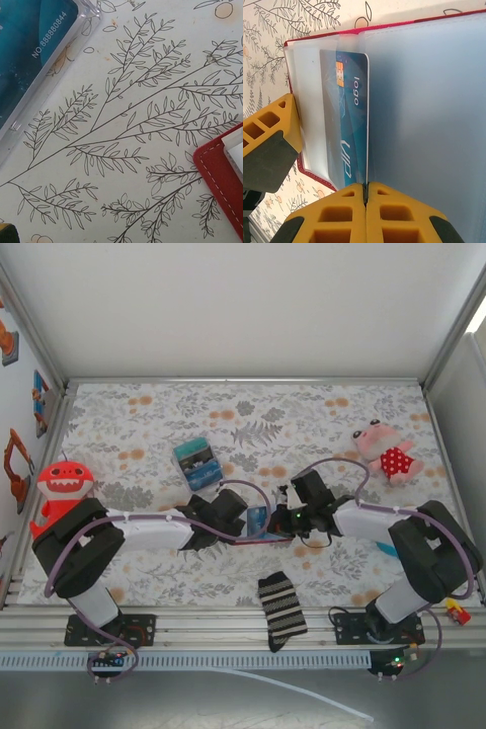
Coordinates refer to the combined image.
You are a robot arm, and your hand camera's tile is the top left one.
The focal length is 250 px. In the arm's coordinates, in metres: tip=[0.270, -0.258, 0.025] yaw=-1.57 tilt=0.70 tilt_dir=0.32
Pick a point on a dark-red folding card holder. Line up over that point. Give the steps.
Dark-red folding card holder: pixel (223, 185)
Where the gripper would land: (150, 229)
Error right in the image ≈ 0.031 m
Error up in the image ≈ 0.017 m
Image right, in the arm's axes = (cos(yaw), sin(yaw)) = (cos(-1.57), sin(-1.57)) = (0.001, -1.000)
Image up, in the arm's axes = (-sin(yaw), cos(yaw)) = (1.000, 0.001)
Move = error right × image right + error up × image up = 0.031 × (0.001, -1.000) + 0.017 × (1.000, 0.001) = (0.017, -0.031) m
Goal = tip + move = (0.270, -0.258) + (0.017, -0.031) = (0.287, -0.289) m
Distance to move = √(0.017² + (-0.031)²) = 0.035 m
Already lined up (within 0.02 m)? 0.035 ≥ 0.02, so no
